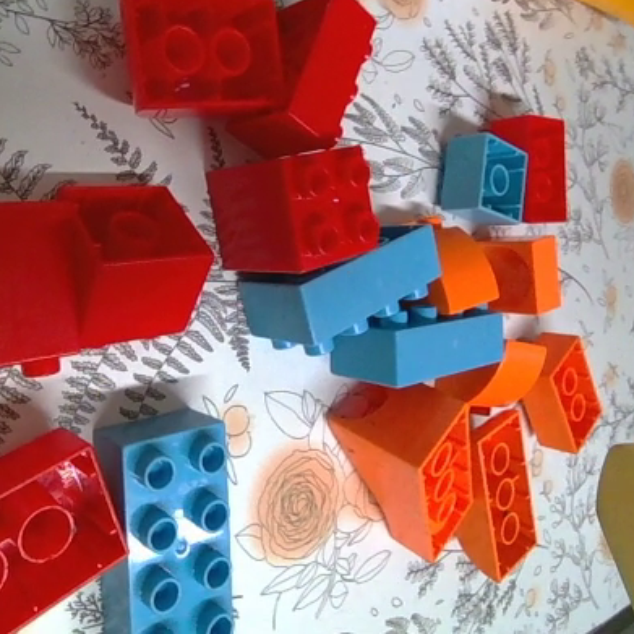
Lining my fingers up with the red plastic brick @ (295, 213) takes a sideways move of 0.4 centimetres to the right.
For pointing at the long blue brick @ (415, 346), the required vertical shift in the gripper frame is down.
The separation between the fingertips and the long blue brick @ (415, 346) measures 12.7 centimetres.
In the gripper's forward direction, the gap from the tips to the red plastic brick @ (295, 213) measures 8.8 centimetres.
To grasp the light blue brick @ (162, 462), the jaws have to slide left.
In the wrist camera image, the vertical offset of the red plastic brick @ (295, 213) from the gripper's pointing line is 0.5 centimetres up.
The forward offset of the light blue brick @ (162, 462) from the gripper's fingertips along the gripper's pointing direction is 5.4 centimetres.
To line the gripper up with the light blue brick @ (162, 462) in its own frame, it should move 3.1 centimetres to the left and 5.1 centimetres down.
